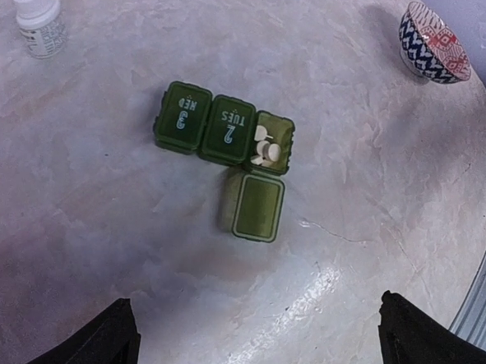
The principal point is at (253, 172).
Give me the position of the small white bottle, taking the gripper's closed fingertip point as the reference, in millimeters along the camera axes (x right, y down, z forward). (-138, -157, 32)
